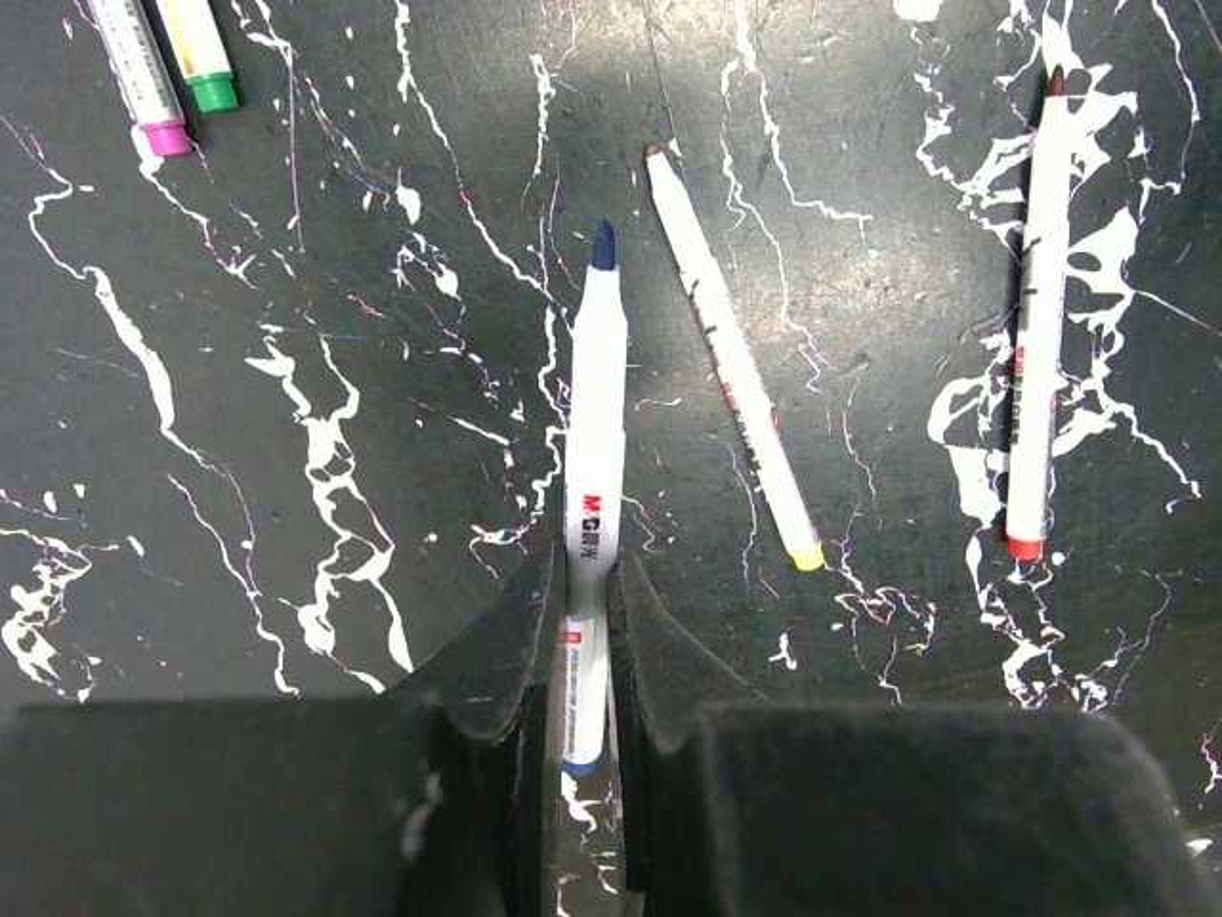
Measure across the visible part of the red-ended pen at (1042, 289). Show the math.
True size ≈ 13.3 cm
Edge pixels: (1024, 560), (1057, 72)
Size in pixels = √((1057 − 1024)² + (560 − 72)²) = 489 px
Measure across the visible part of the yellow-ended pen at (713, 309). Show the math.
True size ≈ 13.3 cm
Edge pixels: (652, 149), (814, 570)
Size in pixels = √((814 − 652)² + (570 − 149)²) = 451 px
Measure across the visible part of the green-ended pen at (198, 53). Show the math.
True size ≈ 1.2 cm
Edge pixels: (175, 62), (224, 44)
Size in pixels = √((224 − 175)² + (62 − 44)²) = 52 px
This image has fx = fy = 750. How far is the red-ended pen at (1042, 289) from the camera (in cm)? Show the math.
Depth = focal length × true size ÷ size in pixels = 750 × 13.3 ÷ 489 = 20.4 cm
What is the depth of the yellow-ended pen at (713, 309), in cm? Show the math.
Depth = focal length × true size ÷ size in pixels = 750 × 13.3 ÷ 451 = 22.1 cm
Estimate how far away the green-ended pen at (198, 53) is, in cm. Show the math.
Depth = focal length × true size ÷ size in pixels = 750 × 1.2 ÷ 52 = 17.3 cm
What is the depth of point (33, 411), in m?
0.222
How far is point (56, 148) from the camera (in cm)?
19.0
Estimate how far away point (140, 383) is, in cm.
21.7
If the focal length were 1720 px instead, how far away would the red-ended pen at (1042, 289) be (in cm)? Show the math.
Depth = focal length × true size ÷ size in pixels = 1720 × 13.3 ÷ 489 = 46.8 cm
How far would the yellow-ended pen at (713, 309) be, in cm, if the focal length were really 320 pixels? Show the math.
Depth = focal length × true size ÷ size in pixels = 320 × 13.3 ÷ 451 = 9.4 cm
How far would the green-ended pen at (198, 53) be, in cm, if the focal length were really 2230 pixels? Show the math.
Depth = focal length × true size ÷ size in pixels = 2230 × 1.2 ÷ 52 = 51.5 cm
